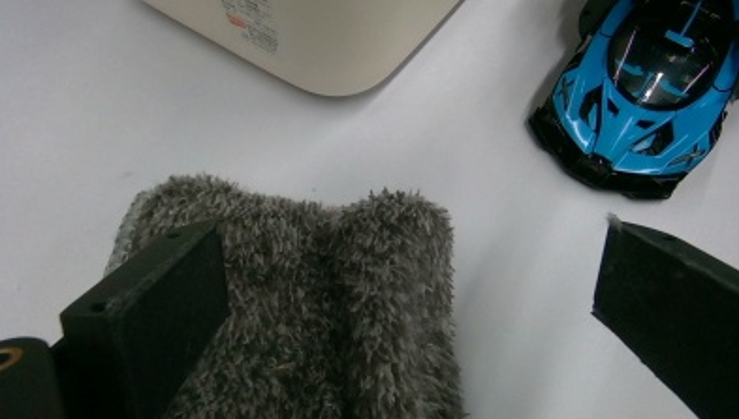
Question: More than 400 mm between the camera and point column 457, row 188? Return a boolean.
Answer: false

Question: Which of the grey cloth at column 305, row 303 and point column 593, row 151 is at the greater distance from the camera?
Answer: point column 593, row 151

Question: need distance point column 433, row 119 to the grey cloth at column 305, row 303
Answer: ~106 mm

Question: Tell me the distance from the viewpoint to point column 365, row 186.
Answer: ~177 mm

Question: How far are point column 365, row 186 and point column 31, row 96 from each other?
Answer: ~169 mm

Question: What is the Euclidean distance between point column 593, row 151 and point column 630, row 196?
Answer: ~29 mm

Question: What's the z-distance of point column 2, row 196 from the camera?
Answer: ~173 mm

